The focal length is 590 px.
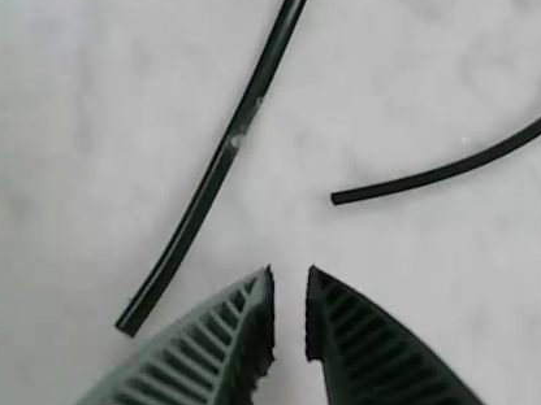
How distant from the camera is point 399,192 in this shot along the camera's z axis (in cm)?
12.9

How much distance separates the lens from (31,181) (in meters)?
0.140

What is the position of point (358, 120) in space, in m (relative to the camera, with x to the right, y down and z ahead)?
(0.020, -0.018, 0.130)

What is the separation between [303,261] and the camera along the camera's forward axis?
13.1cm

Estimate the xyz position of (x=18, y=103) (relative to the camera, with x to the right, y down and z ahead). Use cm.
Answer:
(-5.9, -2.4, 14.2)

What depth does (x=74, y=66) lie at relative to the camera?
0.461 ft

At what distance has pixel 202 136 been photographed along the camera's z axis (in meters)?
0.135

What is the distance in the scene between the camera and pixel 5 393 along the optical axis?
138 mm

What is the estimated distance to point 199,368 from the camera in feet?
0.319

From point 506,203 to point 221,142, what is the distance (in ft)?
0.208

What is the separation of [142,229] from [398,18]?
2.94 inches

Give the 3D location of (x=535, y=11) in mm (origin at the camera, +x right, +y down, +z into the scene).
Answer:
(58, -42, 127)

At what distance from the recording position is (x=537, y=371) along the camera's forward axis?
0.124 metres

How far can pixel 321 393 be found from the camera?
0.128m

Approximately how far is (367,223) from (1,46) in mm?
96

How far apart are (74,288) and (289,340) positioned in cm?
5.0

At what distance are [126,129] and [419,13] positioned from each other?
0.072 metres

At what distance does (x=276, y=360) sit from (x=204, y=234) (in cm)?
3.2
